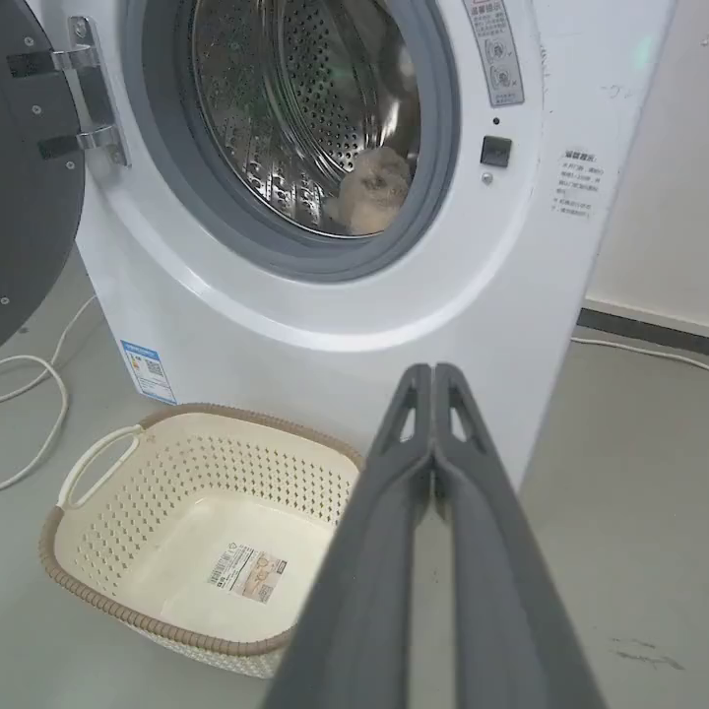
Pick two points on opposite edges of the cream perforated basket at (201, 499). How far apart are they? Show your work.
True size ~ 25.5 cm
Endpoints: (144, 634), (239, 410)
Size in pixels = sqrt((239 - 144)**2 + (634 - 410)**2) = 243 px
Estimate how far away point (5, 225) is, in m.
0.44
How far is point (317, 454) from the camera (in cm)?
58.1
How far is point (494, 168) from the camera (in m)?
0.39
